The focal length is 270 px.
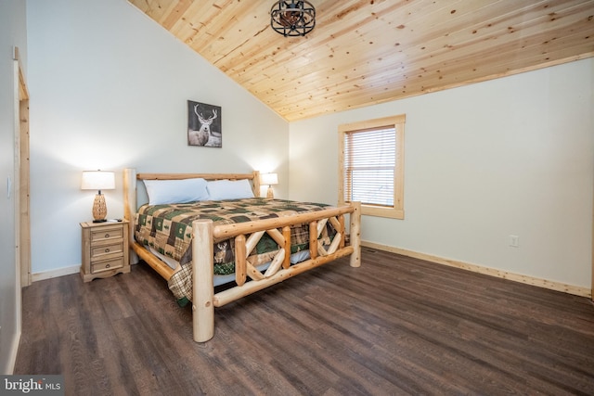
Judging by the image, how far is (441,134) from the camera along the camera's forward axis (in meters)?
3.25

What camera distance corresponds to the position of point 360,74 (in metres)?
3.34

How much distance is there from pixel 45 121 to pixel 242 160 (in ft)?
7.90

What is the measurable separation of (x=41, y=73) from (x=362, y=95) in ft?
12.0

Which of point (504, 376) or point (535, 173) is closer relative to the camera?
point (504, 376)

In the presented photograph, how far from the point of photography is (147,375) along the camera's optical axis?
1.45 meters

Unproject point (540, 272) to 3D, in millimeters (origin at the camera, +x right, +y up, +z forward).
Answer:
(2383, -726, 2643)

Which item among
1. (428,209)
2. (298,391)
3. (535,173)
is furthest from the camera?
(428,209)

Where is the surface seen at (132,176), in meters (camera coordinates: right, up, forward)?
(-1.93, 0.25, 3.17)

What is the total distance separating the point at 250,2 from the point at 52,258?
3344mm

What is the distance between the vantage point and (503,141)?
281cm

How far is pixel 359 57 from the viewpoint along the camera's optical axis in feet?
10.0

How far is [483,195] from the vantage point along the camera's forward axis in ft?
9.73

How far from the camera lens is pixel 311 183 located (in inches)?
191

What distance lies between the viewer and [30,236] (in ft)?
8.82

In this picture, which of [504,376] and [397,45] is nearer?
[504,376]

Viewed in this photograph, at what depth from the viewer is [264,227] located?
212cm

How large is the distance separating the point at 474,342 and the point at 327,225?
61.1 inches

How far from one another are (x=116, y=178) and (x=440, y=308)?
11.9ft

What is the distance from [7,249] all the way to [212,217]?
3.88ft

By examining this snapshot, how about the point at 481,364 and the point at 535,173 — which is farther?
the point at 535,173

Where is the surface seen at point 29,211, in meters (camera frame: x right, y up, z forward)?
(-2.64, -0.14, 2.67)

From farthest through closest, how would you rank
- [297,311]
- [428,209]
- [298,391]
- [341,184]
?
1. [341,184]
2. [428,209]
3. [297,311]
4. [298,391]
